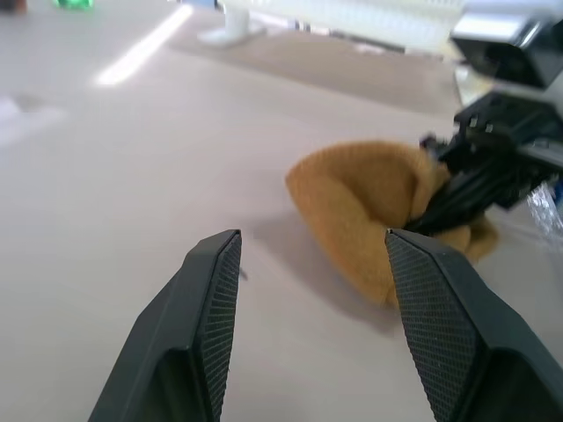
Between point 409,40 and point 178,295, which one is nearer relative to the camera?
point 178,295

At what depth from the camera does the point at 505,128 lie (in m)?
0.16

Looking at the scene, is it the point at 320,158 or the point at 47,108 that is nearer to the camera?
the point at 320,158

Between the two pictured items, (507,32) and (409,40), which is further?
(409,40)

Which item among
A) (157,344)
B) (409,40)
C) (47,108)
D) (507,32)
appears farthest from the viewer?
(409,40)

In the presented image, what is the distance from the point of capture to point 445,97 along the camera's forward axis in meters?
0.42

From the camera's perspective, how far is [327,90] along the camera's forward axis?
1.263 ft

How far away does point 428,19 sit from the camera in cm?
33.0

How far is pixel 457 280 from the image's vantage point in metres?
0.07

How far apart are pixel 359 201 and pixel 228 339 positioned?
0.12 meters

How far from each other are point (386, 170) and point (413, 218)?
29 millimetres

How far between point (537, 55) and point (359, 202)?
105 millimetres

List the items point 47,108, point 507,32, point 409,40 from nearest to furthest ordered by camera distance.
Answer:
point 507,32, point 47,108, point 409,40

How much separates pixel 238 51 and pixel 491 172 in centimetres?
38.8

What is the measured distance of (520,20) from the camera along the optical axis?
6.09 inches

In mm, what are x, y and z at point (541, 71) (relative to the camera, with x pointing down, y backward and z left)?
(-67, -162, -123)

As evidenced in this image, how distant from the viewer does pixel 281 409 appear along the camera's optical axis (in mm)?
109

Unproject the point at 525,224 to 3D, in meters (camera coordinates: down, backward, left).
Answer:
(0.008, -0.226, -0.161)

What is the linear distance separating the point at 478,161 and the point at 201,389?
178mm

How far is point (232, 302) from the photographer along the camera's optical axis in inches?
3.38

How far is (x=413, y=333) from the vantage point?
3.32 inches

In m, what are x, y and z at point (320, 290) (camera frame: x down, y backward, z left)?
(0.037, -0.164, -0.018)

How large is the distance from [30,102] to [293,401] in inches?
11.95
